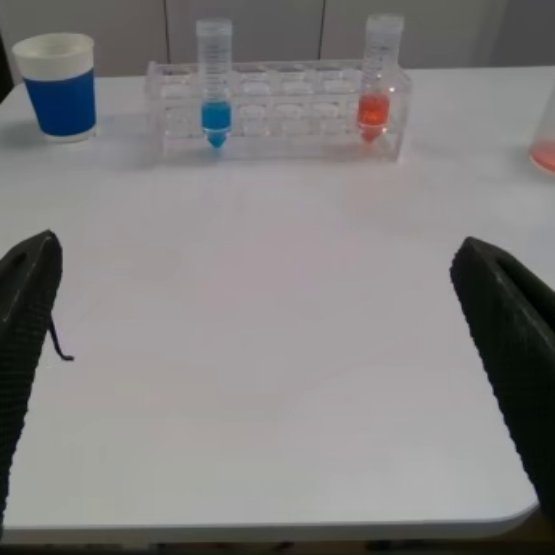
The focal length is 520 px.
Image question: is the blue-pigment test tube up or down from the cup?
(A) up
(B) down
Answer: (A)
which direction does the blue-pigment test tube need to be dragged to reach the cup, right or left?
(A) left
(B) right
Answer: (A)
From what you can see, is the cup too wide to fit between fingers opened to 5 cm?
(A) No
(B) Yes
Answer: (B)
